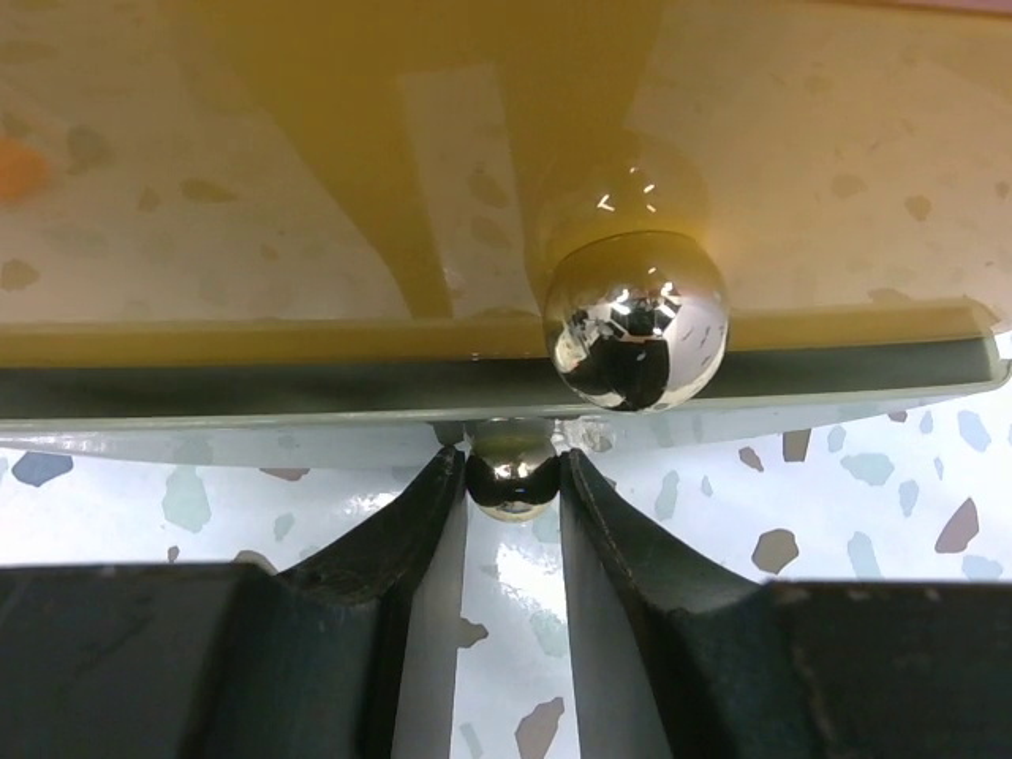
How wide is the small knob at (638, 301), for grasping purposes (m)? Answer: 0.022 metres
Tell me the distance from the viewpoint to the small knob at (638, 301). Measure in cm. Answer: 7.2 centimetres
